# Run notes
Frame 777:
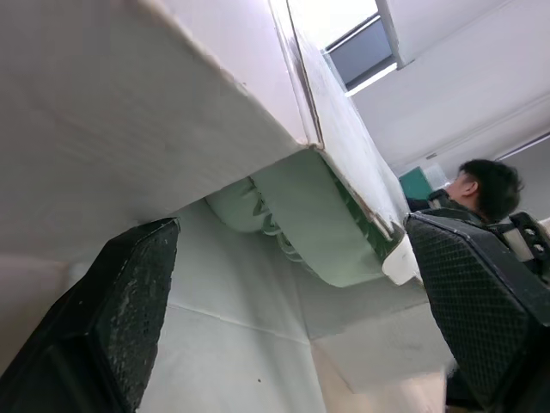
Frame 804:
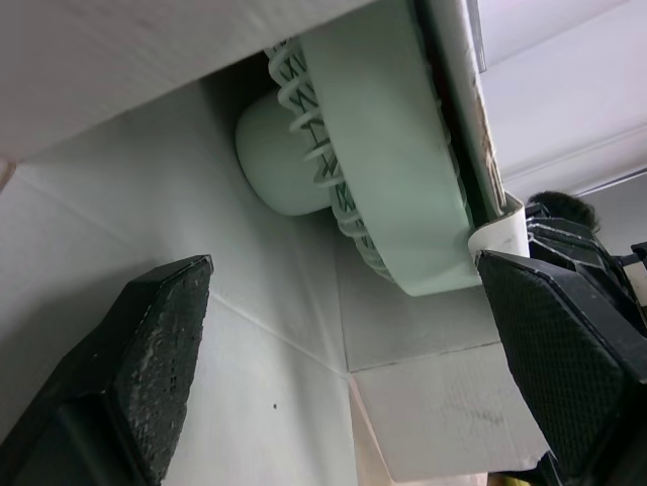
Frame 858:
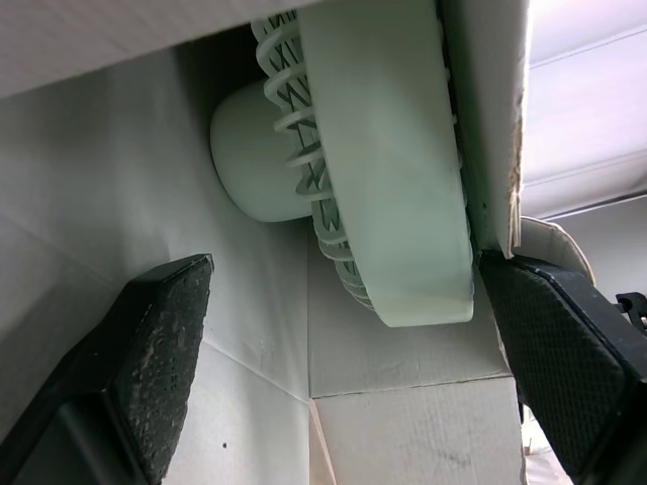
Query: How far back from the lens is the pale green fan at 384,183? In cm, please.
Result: 7.4 centimetres
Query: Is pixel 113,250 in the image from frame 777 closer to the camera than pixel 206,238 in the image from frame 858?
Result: Yes
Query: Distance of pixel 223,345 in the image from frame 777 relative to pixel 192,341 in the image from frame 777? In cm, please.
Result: 1.8 centimetres
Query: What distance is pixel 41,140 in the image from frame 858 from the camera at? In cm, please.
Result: 7.4 centimetres
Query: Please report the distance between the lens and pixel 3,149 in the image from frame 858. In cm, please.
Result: 6.7 centimetres
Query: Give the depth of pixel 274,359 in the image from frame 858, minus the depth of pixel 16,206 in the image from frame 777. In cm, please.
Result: 9.4 centimetres
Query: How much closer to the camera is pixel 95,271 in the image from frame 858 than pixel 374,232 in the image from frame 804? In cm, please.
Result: 2.3 centimetres
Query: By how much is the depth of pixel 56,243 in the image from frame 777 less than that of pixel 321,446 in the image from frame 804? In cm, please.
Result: 6.4 centimetres
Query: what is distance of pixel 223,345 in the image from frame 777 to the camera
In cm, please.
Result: 13.1 centimetres
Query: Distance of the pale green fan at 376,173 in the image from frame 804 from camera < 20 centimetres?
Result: Yes
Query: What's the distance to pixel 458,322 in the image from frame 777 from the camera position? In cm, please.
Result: 7.4 centimetres
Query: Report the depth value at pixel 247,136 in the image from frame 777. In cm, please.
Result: 6.1 centimetres
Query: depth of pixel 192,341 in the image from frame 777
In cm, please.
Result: 11.7 centimetres
